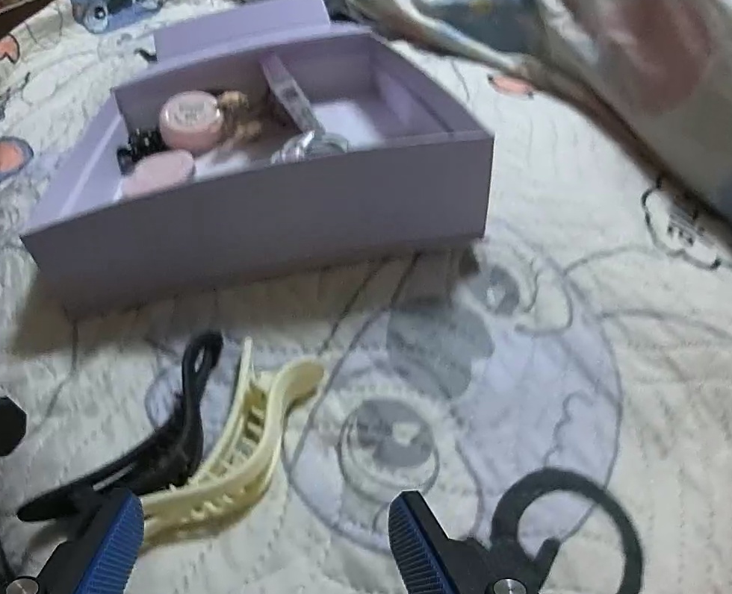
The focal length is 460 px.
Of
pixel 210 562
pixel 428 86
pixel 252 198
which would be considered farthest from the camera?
pixel 428 86

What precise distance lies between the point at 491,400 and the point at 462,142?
0.358 feet

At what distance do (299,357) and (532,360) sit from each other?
0.11 m

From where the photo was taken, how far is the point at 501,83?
0.41 metres

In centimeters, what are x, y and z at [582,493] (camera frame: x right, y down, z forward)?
(8.9, 7.1, 15.5)

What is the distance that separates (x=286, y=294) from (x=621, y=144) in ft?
1.08

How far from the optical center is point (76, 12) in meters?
0.58

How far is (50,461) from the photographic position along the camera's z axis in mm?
145

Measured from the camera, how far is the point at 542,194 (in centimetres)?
27.7

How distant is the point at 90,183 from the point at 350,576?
0.877 ft

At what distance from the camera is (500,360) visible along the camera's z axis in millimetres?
199

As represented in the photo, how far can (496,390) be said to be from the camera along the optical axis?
0.19 metres

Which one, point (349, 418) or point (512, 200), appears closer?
point (349, 418)

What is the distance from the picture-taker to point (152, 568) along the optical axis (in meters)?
0.12

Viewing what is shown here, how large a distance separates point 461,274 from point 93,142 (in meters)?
0.26

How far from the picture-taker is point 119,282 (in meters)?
0.20

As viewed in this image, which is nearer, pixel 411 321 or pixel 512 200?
pixel 411 321

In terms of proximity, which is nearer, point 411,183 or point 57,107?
point 411,183

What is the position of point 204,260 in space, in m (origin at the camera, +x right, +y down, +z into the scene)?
(-0.074, -0.018, 0.204)

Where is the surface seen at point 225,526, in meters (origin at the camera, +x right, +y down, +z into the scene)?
(-0.046, 0.078, 0.137)

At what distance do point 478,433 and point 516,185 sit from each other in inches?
6.81

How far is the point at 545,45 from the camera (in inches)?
15.83

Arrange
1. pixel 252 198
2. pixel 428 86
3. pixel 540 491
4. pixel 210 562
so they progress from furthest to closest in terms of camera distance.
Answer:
pixel 428 86
pixel 252 198
pixel 540 491
pixel 210 562
